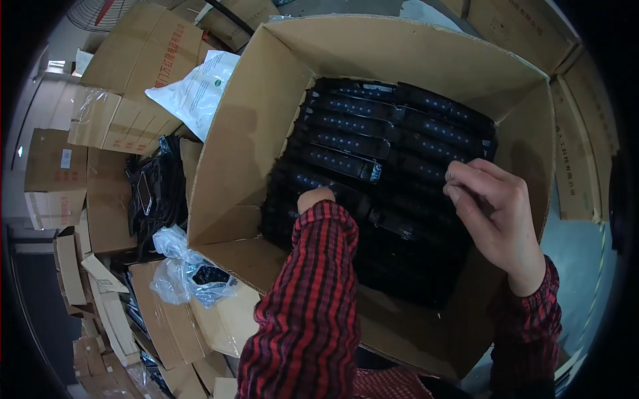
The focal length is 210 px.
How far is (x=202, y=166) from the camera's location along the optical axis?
33.7cm

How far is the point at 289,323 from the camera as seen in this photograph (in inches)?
5.74

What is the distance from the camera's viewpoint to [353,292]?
22.6cm

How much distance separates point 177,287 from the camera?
2.046 ft

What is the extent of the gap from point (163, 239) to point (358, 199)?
0.55m

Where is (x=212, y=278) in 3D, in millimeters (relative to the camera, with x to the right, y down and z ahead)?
(-361, 264, 625)

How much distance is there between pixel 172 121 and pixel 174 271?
1.850 feet

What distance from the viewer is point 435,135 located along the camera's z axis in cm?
40.8

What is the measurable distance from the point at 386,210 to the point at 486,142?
1.047ft

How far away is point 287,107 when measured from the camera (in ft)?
1.62

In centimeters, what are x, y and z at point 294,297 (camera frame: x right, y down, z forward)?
(-1.8, 8.8, 17.6)

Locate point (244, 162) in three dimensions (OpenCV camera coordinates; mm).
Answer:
(-154, -91, 429)

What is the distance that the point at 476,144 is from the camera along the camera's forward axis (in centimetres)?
36.6

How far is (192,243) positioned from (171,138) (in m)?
0.38

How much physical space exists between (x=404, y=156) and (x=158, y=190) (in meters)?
0.68

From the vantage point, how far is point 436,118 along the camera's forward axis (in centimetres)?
39.9

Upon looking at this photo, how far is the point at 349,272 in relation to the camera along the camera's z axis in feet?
0.77

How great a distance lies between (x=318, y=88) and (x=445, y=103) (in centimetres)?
35.6
